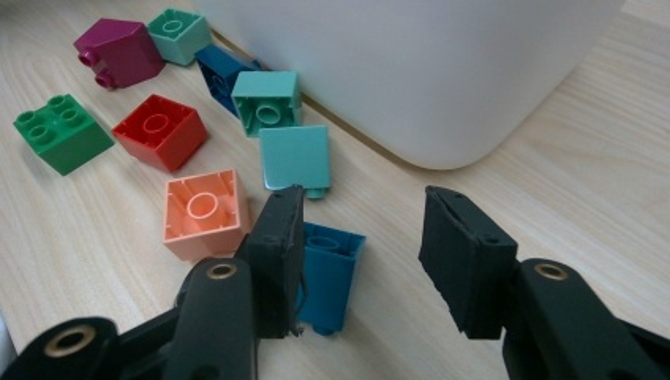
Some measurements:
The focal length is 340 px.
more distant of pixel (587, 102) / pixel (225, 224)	pixel (587, 102)
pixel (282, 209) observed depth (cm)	8.7
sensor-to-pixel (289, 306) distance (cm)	7.5
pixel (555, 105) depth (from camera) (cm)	20.3
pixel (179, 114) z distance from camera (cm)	18.5
